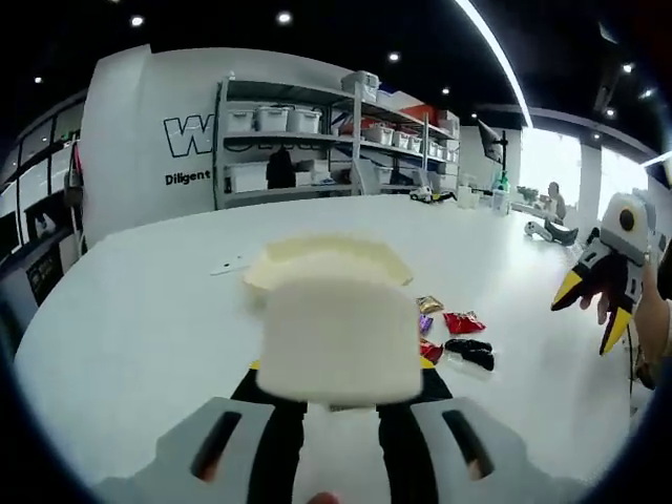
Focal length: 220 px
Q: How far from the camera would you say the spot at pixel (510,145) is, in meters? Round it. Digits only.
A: 3.69
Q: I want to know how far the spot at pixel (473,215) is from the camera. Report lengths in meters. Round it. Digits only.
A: 0.85
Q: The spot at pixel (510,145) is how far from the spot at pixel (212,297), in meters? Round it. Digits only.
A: 6.07
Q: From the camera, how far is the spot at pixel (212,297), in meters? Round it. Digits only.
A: 0.24
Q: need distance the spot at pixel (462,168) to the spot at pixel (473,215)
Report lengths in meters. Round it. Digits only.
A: 4.45
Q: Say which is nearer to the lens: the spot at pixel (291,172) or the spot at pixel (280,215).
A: spot at pixel (280,215)
